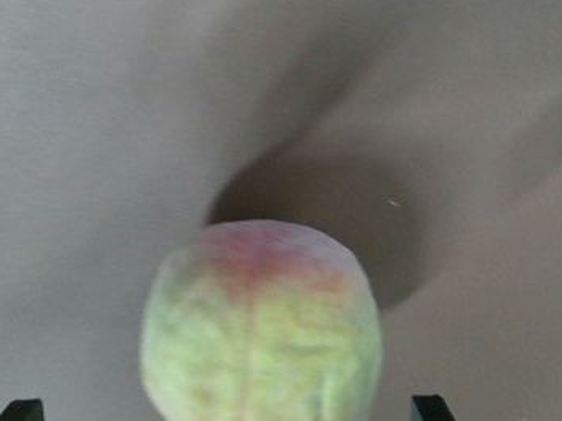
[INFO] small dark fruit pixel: can't see any small dark fruit
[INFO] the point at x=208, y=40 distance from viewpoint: 19.0 cm
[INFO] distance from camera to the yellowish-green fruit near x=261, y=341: 16.3 cm
